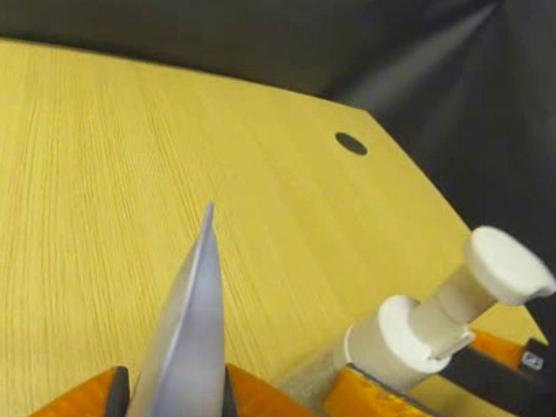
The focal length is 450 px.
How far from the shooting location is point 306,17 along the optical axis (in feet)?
1.77

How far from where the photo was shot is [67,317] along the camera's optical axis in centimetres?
23.2

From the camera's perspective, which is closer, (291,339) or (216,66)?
(291,339)

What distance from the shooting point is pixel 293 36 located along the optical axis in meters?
0.57

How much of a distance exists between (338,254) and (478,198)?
390 mm

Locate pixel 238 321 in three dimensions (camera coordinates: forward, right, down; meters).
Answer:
(0.298, -0.025, 0.091)

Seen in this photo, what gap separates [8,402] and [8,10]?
47.7cm

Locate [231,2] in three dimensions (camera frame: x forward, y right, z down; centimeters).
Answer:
(51.0, -4.8, -30.4)

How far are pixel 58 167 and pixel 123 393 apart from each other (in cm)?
26.6

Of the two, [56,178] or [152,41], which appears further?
[152,41]

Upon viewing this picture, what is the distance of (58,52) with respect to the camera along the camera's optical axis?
458mm

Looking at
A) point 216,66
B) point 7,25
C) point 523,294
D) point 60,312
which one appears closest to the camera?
point 523,294

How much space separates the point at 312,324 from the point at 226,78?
0.43 meters

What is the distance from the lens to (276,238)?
39.9 centimetres

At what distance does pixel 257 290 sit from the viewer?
336 mm

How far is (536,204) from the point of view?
69.0 cm

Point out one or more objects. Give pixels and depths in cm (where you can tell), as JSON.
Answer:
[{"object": "pale squeeze tube", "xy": [181, 350], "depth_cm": 10.4}, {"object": "wooden table", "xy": [71, 145]}]

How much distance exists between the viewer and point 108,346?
232mm
